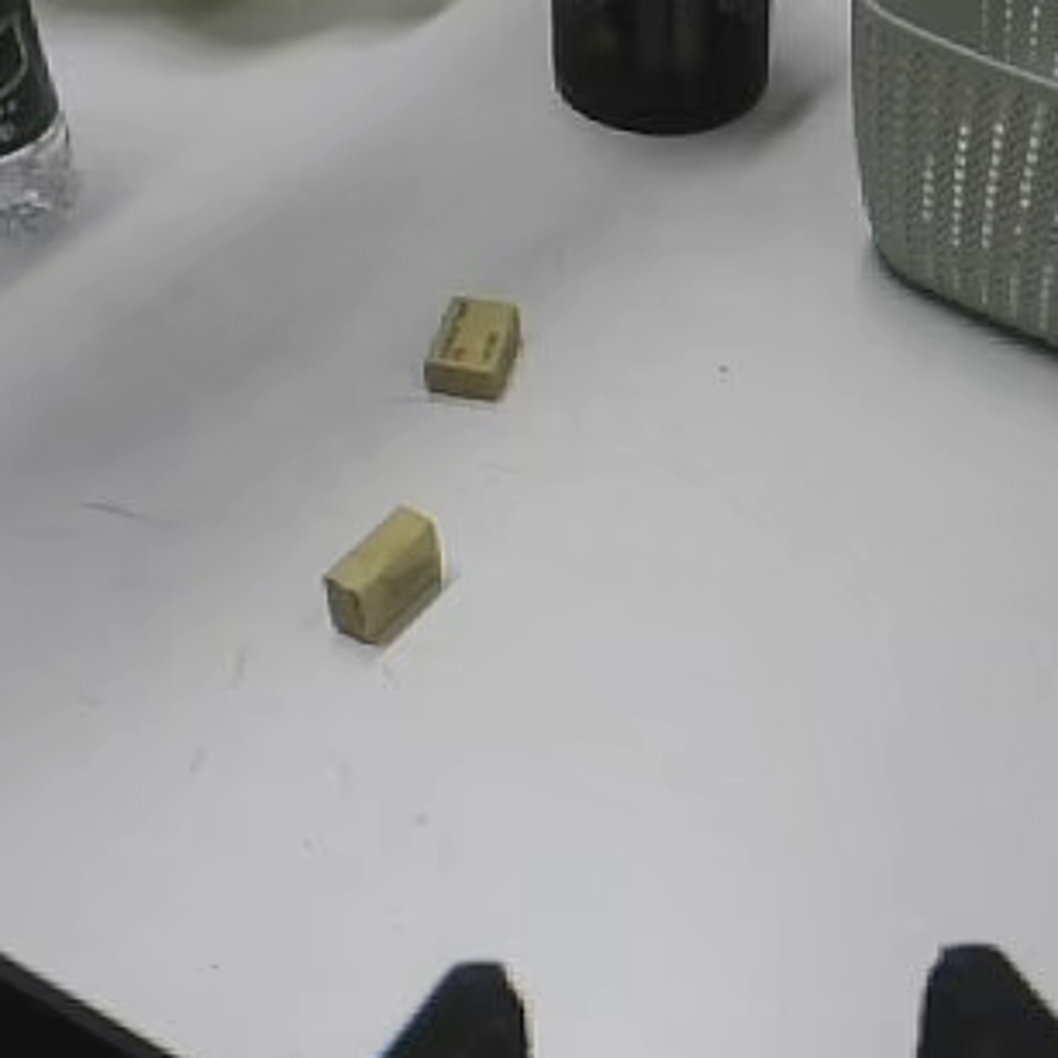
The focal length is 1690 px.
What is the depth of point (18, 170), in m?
0.531
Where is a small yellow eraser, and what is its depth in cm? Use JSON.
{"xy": [384, 577], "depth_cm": 43.4}
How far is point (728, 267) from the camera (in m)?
0.550
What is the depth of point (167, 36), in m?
0.617
